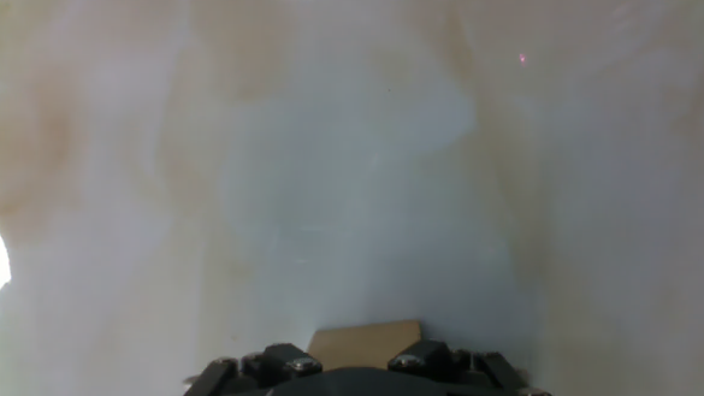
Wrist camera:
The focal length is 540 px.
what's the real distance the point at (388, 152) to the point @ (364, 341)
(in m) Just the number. 0.101
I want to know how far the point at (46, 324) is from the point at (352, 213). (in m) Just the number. 0.184
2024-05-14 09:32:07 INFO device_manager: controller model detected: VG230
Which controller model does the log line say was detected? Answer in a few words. VG230
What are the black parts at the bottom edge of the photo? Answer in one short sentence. They are parts of the gripper.
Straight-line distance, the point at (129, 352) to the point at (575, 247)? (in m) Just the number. 0.254
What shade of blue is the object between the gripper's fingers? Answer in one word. Tan
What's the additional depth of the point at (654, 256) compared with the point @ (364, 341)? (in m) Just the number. 0.041
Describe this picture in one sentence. A black gripper at the bottom edge is in front of a pale, glossy surface with brownish patches, and a flat-looking tan object is visible between its fingers.
